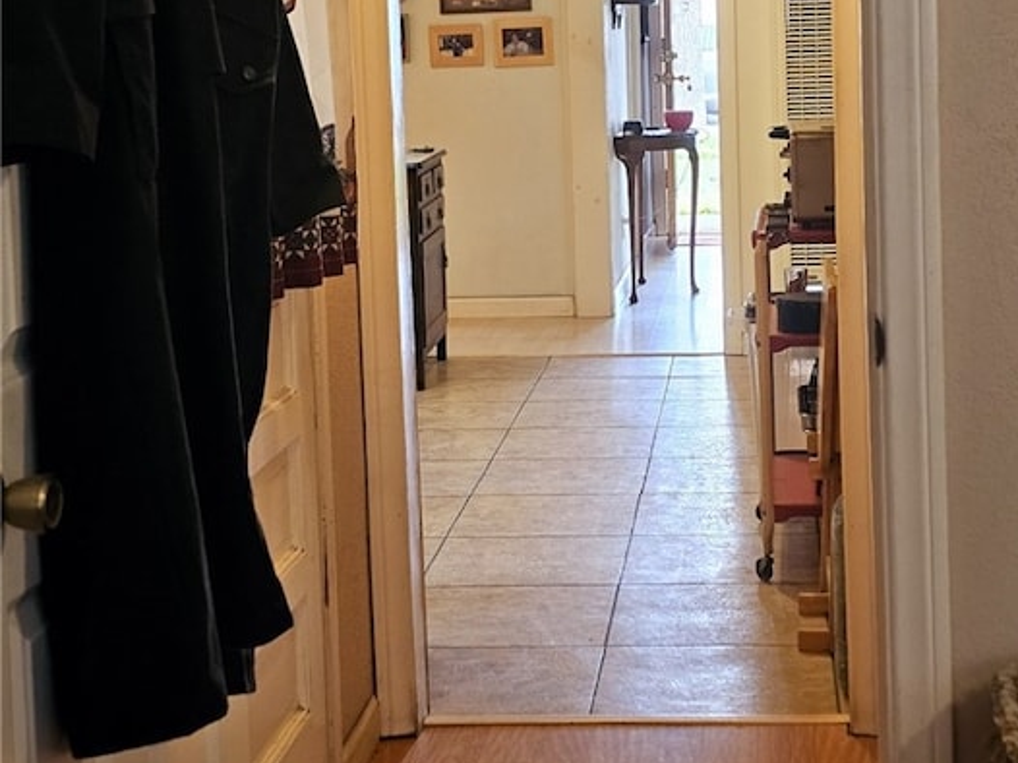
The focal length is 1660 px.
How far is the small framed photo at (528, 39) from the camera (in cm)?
756.2
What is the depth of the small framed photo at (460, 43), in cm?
759.0
